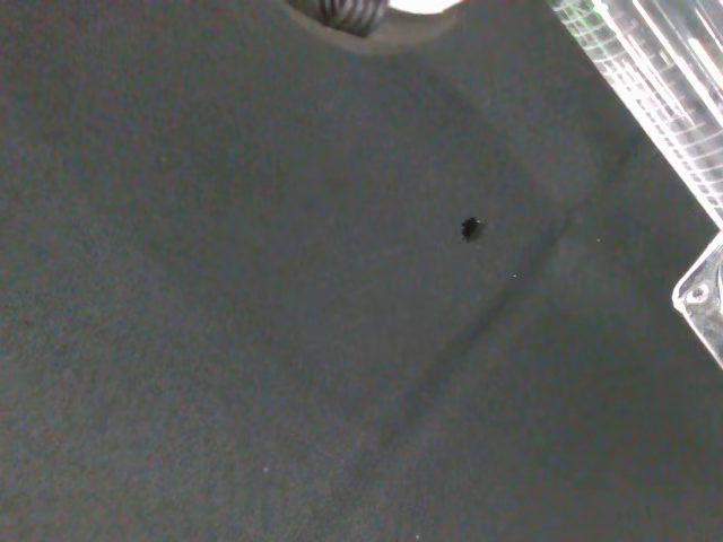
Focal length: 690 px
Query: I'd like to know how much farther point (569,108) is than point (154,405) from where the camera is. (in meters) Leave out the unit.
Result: 0.038
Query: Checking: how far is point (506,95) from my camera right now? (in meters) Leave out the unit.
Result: 0.281
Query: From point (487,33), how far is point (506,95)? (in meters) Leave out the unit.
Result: 0.025
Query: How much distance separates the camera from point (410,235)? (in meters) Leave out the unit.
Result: 0.276
